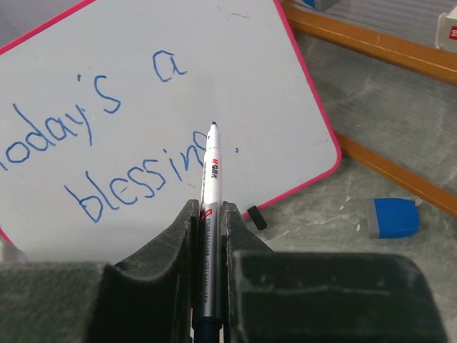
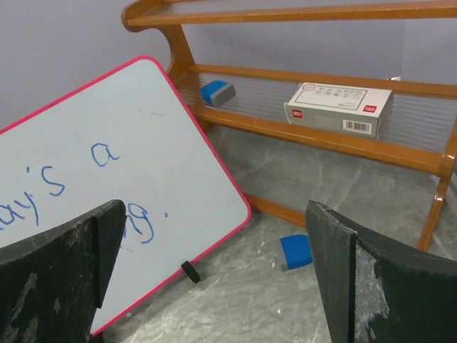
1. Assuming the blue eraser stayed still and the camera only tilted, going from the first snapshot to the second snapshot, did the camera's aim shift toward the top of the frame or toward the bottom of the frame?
Toward the bottom of the frame
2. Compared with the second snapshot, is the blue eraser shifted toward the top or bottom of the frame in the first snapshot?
Bottom
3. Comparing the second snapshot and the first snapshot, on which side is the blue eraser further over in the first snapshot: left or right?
Right
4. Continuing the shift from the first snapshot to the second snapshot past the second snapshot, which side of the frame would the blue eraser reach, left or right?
Left
